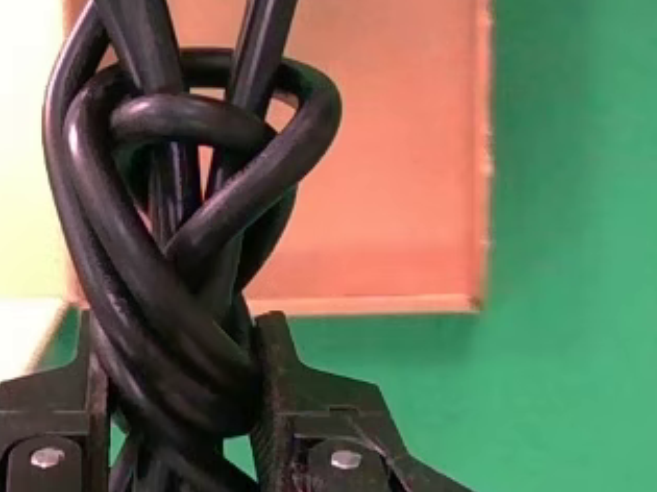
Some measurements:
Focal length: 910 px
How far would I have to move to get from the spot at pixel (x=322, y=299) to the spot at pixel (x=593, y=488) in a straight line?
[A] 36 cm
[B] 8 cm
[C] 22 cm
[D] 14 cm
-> [D]
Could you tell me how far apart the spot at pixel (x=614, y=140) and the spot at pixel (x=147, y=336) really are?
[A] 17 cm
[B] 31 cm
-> [B]
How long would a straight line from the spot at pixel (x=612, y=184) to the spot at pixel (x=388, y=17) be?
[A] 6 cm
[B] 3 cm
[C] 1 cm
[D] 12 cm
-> [D]
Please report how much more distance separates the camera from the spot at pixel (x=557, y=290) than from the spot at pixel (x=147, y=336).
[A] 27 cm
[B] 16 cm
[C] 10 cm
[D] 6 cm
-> [A]
